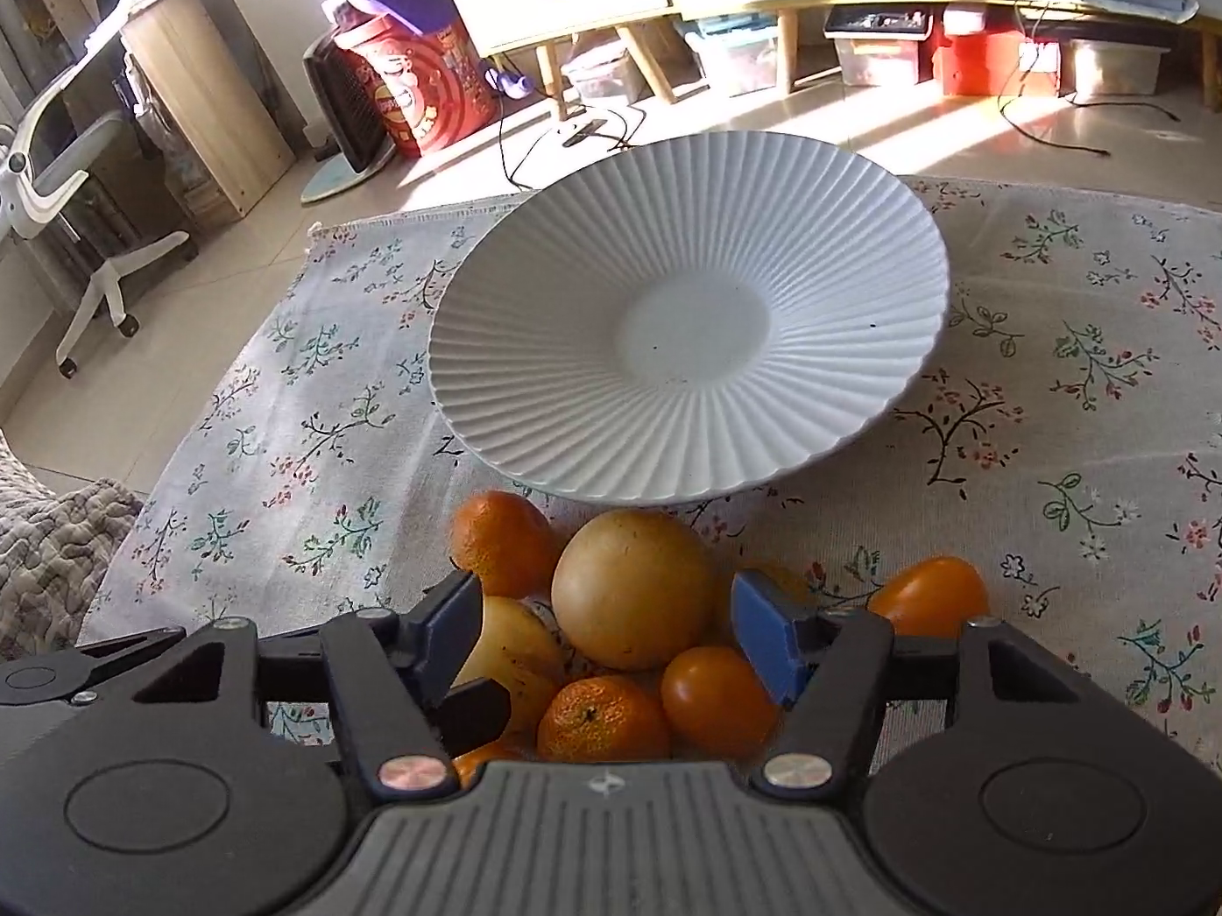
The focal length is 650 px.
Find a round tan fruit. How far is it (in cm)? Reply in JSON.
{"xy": [632, 590], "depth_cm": 18.0}
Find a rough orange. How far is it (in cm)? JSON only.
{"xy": [501, 542], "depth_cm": 20.7}
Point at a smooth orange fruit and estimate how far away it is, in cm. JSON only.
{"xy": [720, 700], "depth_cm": 16.1}
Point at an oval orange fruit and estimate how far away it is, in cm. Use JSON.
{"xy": [935, 595], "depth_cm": 15.1}
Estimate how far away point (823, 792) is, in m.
0.053
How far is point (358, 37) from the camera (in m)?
1.074
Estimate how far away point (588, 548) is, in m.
0.192
